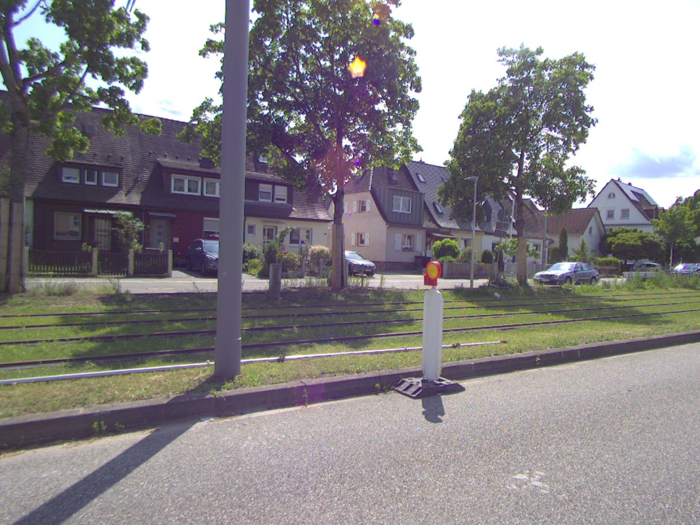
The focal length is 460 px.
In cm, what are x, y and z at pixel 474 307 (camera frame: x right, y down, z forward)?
(373, 130, 1388)

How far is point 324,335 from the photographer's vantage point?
8213mm

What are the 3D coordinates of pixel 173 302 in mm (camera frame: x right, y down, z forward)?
(-4691, 1012, 12051)

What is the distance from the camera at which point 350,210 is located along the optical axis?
127 ft

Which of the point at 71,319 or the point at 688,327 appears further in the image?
the point at 688,327

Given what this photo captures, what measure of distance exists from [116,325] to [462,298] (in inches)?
458

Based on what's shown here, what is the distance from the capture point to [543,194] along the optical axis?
81.5 ft

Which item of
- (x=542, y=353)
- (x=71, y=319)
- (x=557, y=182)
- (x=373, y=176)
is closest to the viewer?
(x=542, y=353)

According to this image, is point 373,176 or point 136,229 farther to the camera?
point 373,176

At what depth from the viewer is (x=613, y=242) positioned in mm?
52765

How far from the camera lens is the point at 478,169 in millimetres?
22529

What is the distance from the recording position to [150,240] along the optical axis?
86.0ft

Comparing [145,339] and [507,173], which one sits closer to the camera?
[145,339]

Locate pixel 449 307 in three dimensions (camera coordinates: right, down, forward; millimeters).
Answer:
(2964, 1288, 13763)

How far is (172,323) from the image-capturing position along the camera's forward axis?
915 centimetres

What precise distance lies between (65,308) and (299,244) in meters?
21.3

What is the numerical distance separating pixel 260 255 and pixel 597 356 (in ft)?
69.2

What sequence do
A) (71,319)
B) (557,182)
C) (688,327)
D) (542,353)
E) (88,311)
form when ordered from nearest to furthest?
1. (542,353)
2. (71,319)
3. (88,311)
4. (688,327)
5. (557,182)

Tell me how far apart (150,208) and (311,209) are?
1062 cm

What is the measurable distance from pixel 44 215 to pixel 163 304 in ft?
53.8

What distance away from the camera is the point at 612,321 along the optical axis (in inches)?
471

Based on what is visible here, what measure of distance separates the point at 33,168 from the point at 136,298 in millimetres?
17334

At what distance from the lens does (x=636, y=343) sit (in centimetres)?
900
